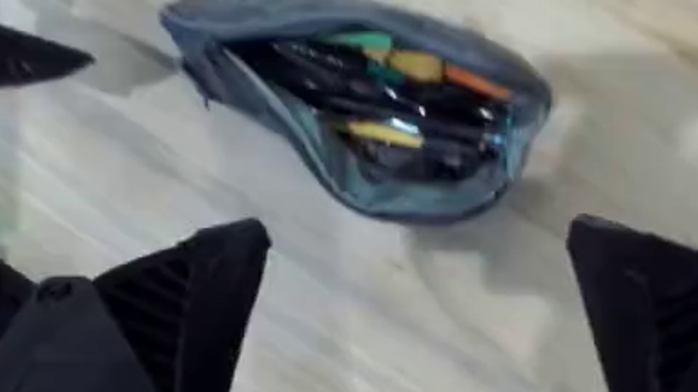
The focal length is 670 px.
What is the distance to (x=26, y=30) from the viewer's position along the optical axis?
49.6 centimetres

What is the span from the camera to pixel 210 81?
1.320 ft

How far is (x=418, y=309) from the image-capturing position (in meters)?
0.454

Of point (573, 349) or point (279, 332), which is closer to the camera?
point (573, 349)

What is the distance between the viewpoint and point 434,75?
396 millimetres

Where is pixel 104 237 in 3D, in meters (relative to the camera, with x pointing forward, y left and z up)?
(0.508, 0.177, -0.031)

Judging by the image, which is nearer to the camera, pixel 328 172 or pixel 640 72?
pixel 328 172

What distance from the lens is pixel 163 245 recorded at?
49.6 cm

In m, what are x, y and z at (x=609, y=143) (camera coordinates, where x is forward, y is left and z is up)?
(0.403, -0.163, 0.033)

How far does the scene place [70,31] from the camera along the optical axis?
488mm

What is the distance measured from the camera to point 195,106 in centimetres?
47.2

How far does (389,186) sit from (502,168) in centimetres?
6.9

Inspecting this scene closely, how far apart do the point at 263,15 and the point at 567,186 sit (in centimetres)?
21.3

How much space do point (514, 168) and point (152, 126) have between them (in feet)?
0.841

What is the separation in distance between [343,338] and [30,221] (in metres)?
0.251

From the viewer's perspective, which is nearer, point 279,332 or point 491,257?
point 491,257

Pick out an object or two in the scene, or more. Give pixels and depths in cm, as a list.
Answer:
- bag (350, 99): 41.1 cm

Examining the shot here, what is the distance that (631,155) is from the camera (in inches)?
15.79
